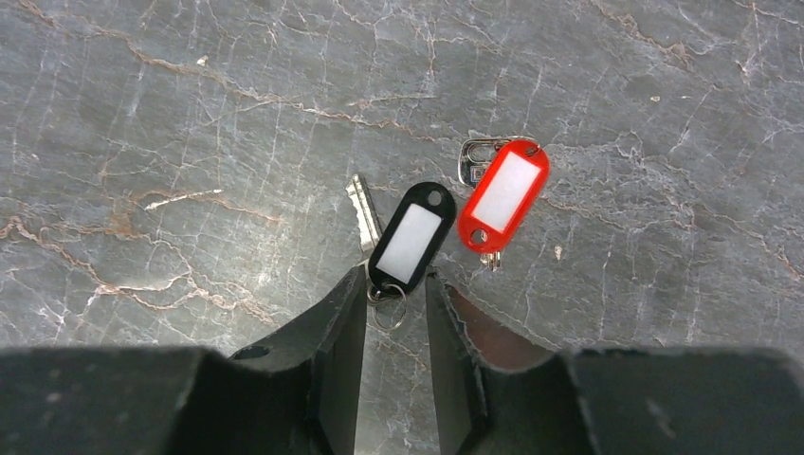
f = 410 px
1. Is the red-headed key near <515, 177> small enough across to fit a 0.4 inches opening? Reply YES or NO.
NO
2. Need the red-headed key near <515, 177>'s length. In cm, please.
4.9 centimetres
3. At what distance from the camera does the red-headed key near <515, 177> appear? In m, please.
0.161 metres
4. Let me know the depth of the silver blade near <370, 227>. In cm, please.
16.6 centimetres
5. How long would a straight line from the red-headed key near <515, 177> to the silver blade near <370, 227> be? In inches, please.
2.4 inches
